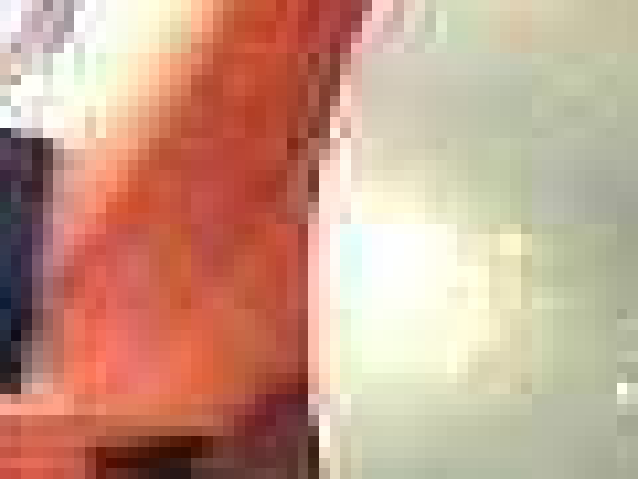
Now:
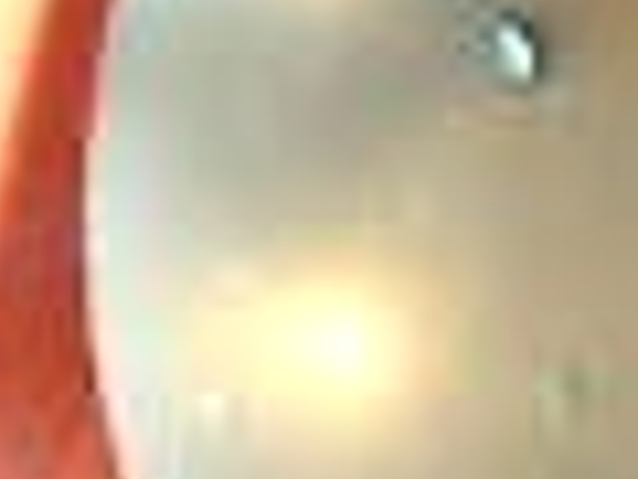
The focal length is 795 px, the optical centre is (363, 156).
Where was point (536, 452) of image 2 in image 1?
out of view
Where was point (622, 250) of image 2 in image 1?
out of view
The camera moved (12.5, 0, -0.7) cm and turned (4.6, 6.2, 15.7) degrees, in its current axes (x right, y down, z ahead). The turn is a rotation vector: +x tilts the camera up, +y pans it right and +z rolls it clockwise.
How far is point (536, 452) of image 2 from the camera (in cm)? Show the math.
Match in image 1: out of view, so can't triangulate
Estimated depth ≈ 32.2 cm
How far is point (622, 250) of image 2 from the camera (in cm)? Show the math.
Match in image 1: out of view, so can't triangulate
Estimated depth ≈ 31.8 cm
